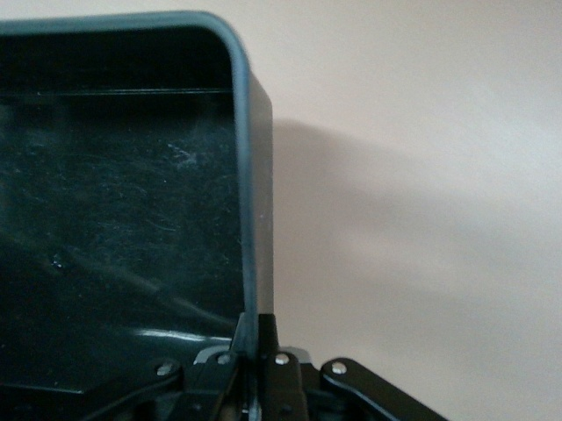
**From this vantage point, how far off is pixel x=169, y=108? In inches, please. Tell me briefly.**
In this image, the depth of pixel x=169, y=108 is roughly 8.0 in.

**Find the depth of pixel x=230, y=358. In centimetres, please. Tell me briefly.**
Pixel x=230, y=358 appears at a camera distance of 11.8 cm.

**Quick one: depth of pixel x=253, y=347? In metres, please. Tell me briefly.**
The camera is separated from pixel x=253, y=347 by 0.127 m.

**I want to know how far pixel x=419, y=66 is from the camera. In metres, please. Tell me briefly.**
The camera sees pixel x=419, y=66 at a depth of 0.247 m.

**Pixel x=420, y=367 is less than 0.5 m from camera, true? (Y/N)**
Y

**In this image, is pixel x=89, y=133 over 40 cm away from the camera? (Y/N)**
N

